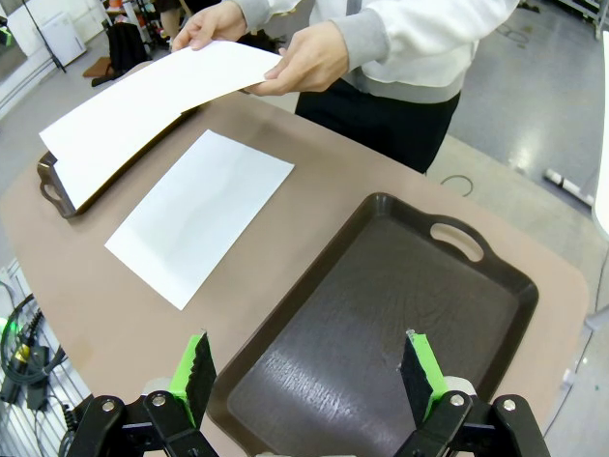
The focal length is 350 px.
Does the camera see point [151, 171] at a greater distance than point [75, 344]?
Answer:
yes
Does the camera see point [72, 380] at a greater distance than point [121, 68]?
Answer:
no
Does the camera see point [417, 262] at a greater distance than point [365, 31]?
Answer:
yes
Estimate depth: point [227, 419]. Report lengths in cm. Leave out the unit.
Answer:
37.9
